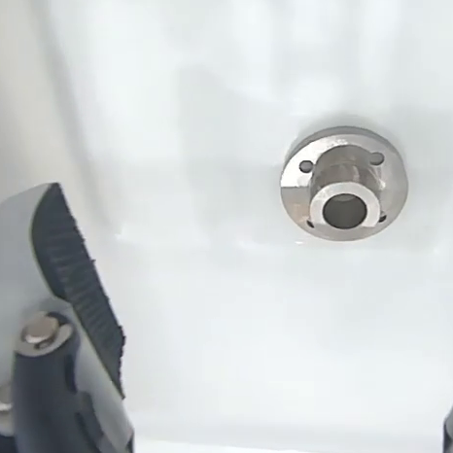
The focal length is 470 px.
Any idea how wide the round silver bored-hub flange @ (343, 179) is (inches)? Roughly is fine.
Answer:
2 inches.
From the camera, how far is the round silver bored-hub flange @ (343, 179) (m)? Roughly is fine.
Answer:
0.19 metres.
